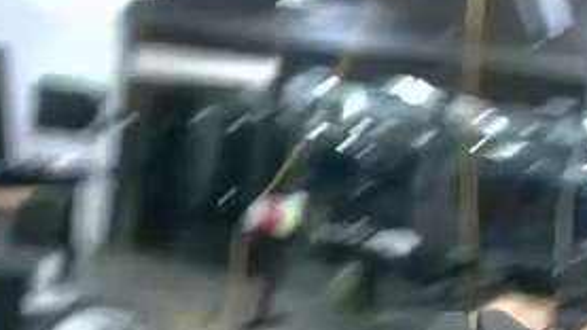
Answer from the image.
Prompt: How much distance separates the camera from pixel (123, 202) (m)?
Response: 5.99 meters

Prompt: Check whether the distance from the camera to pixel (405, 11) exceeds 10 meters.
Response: no

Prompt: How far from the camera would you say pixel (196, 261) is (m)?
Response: 5.75 meters

